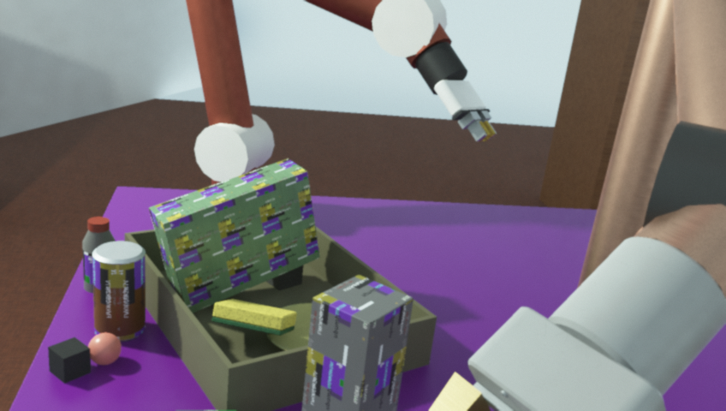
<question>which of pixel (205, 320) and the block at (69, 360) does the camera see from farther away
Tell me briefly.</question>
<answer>Farther: pixel (205, 320)</answer>
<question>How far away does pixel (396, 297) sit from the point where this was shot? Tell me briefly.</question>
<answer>72.0 cm from the camera.</answer>
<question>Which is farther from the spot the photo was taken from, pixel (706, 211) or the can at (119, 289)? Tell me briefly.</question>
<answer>The can at (119, 289), by depth.</answer>
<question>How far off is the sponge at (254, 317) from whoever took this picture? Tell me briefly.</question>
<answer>The sponge at (254, 317) sits about 92.5 cm away.</answer>
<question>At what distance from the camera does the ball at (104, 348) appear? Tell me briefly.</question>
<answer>87.8 cm, roughly.</answer>
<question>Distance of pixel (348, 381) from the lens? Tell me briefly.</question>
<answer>69.8 cm or so.</answer>
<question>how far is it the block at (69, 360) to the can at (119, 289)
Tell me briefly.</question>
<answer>Close to 10.8 cm.</answer>
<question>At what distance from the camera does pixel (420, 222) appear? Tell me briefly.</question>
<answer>It's about 148.7 cm away.</answer>
